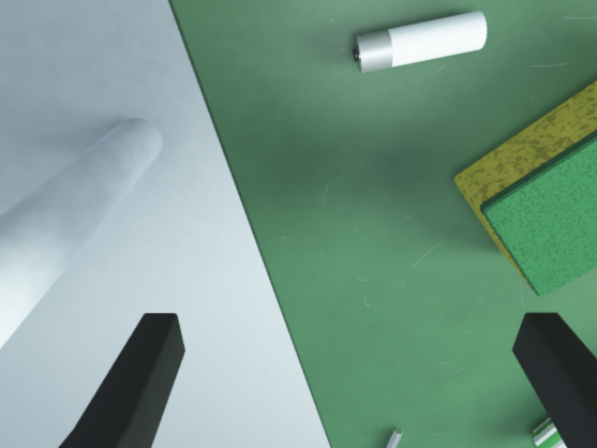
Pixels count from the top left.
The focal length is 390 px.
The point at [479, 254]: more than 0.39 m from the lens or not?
No

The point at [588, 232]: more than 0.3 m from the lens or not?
No

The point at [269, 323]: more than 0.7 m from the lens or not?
Yes

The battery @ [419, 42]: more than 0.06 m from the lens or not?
Yes

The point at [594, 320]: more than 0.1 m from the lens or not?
Yes

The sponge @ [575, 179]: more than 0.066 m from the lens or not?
Yes

